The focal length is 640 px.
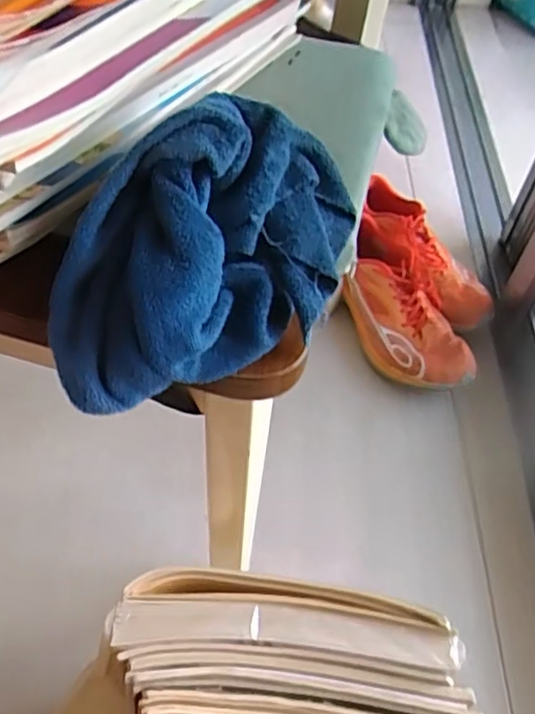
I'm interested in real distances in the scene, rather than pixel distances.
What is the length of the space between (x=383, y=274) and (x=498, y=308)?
0.531 ft

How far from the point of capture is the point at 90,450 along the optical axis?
0.746 m

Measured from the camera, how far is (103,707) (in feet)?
1.584

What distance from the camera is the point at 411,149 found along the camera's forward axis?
0.431 metres

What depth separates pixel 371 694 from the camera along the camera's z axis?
341 millimetres

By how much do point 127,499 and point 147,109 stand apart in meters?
0.491

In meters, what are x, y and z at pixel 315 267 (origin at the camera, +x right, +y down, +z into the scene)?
(0.022, -0.042, 0.299)

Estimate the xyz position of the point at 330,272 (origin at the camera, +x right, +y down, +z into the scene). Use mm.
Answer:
(29, -40, 300)

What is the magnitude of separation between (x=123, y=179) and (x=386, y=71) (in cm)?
27.8

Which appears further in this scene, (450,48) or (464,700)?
(450,48)

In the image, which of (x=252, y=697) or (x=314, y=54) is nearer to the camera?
(x=252, y=697)

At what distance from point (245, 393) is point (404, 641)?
6.57 inches

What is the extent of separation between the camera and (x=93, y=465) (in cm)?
74.2

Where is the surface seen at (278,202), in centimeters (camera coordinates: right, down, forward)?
(0.6, -7.5, 30.8)

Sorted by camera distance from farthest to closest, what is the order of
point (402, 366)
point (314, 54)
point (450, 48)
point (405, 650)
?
point (450, 48), point (402, 366), point (314, 54), point (405, 650)

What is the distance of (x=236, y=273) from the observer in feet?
0.984

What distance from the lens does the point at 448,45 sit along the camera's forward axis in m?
1.627

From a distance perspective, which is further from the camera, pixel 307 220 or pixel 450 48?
pixel 450 48

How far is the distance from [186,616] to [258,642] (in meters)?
0.041

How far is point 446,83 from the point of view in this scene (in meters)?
1.693

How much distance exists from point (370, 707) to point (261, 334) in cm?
21.0

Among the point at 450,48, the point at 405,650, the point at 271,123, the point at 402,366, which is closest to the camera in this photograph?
the point at 271,123

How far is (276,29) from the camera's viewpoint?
0.434m
